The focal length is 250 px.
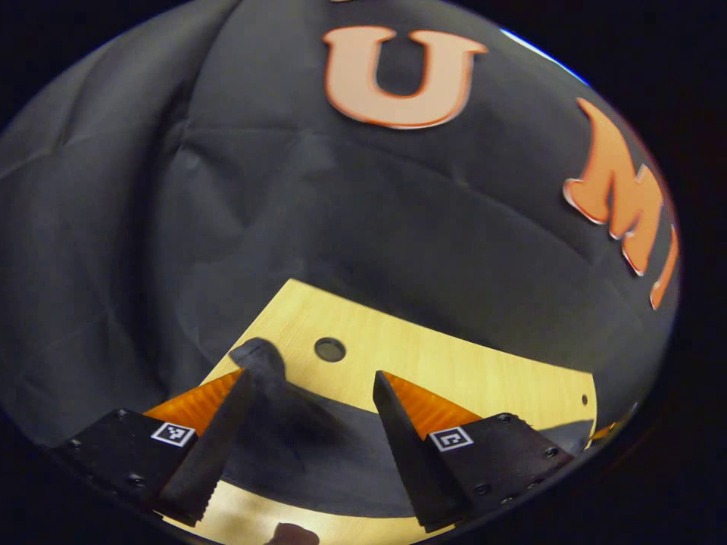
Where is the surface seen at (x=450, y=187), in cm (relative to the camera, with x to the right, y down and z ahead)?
(17.5, -18.2, 42.0)

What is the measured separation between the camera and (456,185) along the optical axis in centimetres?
41.5

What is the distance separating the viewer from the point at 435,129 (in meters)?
0.368

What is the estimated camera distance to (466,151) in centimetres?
37.2

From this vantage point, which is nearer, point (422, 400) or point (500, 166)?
point (422, 400)

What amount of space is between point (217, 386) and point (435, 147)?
1.626 ft

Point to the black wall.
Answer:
(287, 204)

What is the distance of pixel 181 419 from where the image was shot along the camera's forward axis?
0.064m

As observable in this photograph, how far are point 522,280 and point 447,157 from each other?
338mm

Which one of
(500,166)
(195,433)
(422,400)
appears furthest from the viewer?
(500,166)

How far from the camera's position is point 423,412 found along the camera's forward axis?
0.318 feet

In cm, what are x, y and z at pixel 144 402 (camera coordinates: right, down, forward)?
(-70.6, 51.3, 44.3)

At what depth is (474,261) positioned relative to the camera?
488 millimetres

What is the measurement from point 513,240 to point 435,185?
0.208 metres

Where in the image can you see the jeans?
(301,446)

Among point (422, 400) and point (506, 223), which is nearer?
point (422, 400)

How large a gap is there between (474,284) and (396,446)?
49.3 centimetres

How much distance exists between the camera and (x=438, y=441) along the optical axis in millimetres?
67

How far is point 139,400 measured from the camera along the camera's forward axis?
420 millimetres
